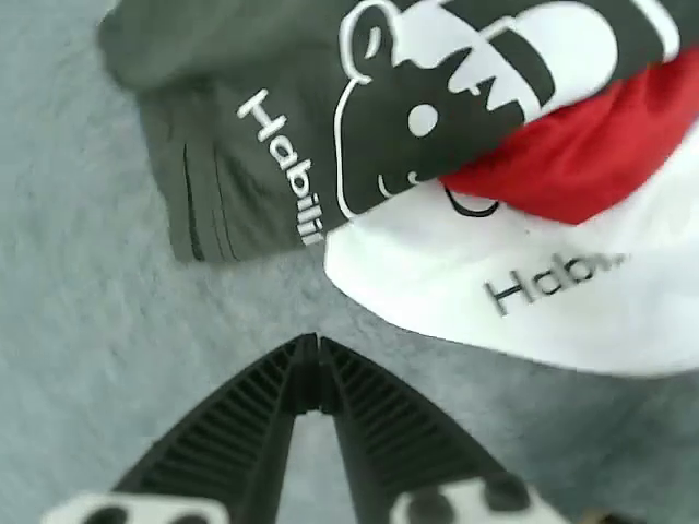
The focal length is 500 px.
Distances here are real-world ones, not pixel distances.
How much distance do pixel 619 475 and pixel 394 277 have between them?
130mm

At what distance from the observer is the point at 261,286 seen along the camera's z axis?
253 millimetres

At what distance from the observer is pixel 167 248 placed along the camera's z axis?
25.7 centimetres

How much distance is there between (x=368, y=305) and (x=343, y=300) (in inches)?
0.50

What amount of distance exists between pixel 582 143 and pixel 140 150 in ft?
0.664

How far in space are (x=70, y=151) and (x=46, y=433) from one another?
165mm

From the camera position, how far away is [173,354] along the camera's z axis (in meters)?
0.268

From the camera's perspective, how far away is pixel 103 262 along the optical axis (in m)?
0.264

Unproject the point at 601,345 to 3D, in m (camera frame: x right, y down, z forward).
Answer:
(0.115, 0.038, 0.219)

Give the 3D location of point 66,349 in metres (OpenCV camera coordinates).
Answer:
(-0.153, 0.051, 0.279)

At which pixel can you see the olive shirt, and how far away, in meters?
[251, 163], 0.244 meters

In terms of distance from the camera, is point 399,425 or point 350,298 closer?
point 399,425

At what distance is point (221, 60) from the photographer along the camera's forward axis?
23.7 cm

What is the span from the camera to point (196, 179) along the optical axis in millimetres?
253

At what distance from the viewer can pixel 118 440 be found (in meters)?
0.286

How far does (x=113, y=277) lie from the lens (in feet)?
0.867

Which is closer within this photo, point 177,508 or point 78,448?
point 177,508
